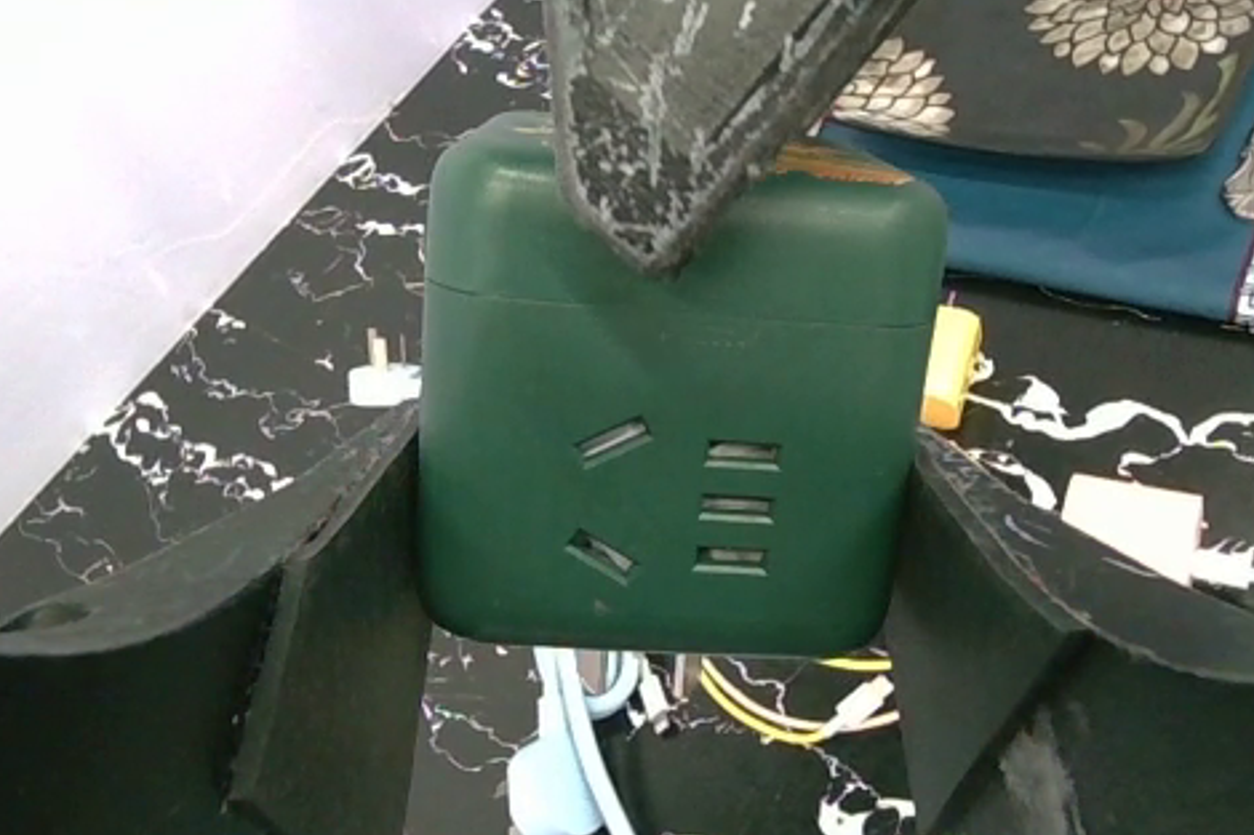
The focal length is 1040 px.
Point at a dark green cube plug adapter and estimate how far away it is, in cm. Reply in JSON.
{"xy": [665, 460], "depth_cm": 11.3}
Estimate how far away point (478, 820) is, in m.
0.389
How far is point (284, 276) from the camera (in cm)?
65.7
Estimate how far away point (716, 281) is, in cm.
10.8
